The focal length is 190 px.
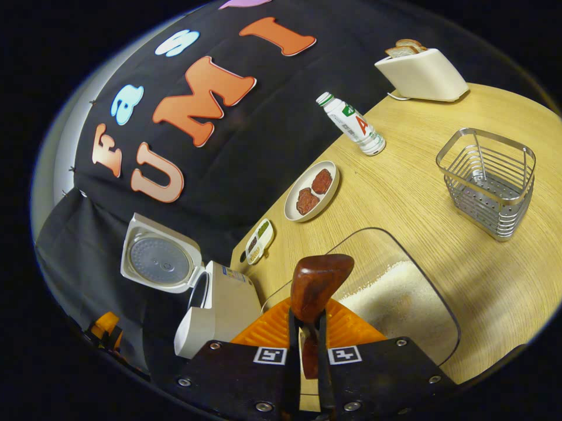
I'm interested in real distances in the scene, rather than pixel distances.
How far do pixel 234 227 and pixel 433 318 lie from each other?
35.81 inches

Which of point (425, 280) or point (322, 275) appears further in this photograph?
point (425, 280)

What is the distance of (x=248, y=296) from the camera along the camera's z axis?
14.96 inches

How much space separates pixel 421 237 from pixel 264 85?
657 mm

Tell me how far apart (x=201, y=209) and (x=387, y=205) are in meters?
0.79

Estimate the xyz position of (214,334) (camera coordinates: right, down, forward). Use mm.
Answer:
(-111, 214, 216)

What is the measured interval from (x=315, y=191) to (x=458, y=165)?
1.219 ft

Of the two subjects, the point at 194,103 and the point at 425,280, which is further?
the point at 194,103

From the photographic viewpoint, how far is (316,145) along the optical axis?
2.179ft

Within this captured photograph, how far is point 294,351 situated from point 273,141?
693 millimetres

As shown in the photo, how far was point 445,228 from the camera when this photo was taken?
0.17 meters

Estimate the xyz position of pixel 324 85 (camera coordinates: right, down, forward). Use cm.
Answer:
(12.9, -49.4, 49.7)

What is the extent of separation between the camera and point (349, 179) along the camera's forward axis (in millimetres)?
417

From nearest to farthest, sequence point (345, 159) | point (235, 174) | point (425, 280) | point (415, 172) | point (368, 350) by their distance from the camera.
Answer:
point (368, 350) < point (425, 280) < point (415, 172) < point (345, 159) < point (235, 174)

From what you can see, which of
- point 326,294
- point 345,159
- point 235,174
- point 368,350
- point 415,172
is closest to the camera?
point 368,350

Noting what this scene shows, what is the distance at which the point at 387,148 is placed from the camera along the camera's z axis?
1.139 ft

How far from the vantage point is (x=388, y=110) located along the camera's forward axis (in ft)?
1.38

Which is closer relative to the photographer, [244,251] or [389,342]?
[389,342]

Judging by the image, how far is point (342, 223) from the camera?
0.36m

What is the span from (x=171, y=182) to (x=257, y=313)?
0.71m

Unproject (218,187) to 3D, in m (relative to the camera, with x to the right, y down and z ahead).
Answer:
(-0.270, -0.109, 0.772)

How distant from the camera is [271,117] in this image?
1.927 ft

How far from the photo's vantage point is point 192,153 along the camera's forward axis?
65.6cm
